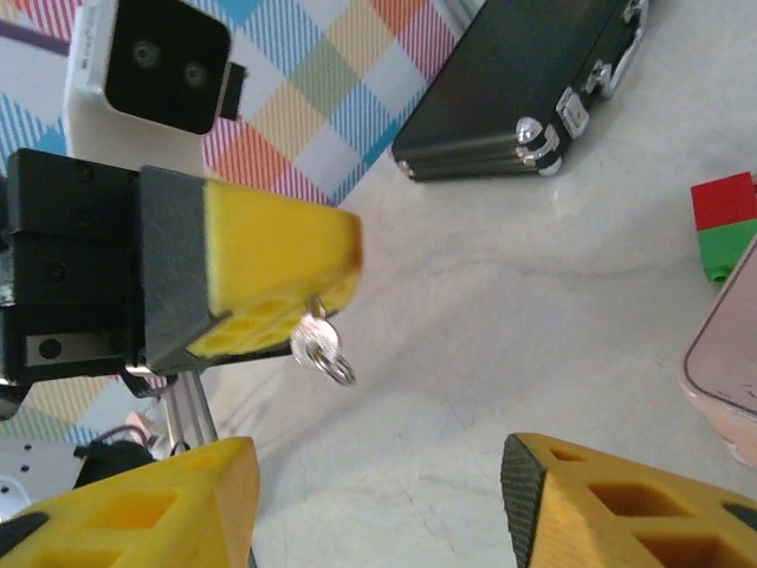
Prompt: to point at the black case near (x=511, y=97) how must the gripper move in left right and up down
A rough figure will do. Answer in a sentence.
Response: To line the gripper up with the black case near (x=511, y=97), it should move 13 centimeters to the right and 4 centimeters up.

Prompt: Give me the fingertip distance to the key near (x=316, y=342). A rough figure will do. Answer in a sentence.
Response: The gap between the jaw tips and the key near (x=316, y=342) is about 4 centimeters.

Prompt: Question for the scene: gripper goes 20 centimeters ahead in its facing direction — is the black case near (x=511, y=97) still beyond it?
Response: Yes.

